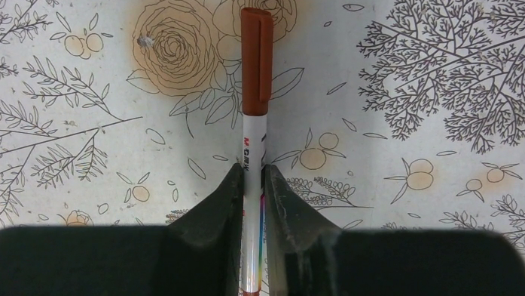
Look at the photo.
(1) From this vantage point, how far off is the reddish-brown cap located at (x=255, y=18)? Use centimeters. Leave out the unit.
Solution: 11.8
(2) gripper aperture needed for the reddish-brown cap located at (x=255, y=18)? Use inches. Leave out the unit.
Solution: 0.4
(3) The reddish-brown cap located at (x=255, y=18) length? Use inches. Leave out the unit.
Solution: 1.6
